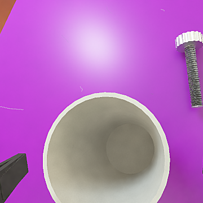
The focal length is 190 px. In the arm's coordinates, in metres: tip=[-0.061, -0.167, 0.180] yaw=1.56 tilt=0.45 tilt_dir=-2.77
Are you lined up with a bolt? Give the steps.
Bolt: pixel (189, 47)
Where the gripper would land: (140, 150)
Offset right in the picture ≈ 0.055 m
Offset up in the picture ≈ 0.107 m
Picture right, in the arm's axes = (cos(yaw), sin(yaw)) = (cos(1.56), sin(1.56)) = (0.011, 1.000)
Picture up, in the arm's axes = (-sin(yaw), cos(yaw)) = (-1.000, 0.011)
Move = offset right × picture right + offset up × picture up = 0.055 × (0.011, 1.000) + 0.107 × (-1.000, 0.011) = (-0.106, 0.056) m
New position = tip + move = (-0.061, -0.167) + (-0.106, 0.056) = (-0.167, -0.111) m
Length of the move = √((-0.106)² + 0.056²) = 0.120 m
Lined up (within 0.02 m)? 0.120 ≥ 0.02, so no
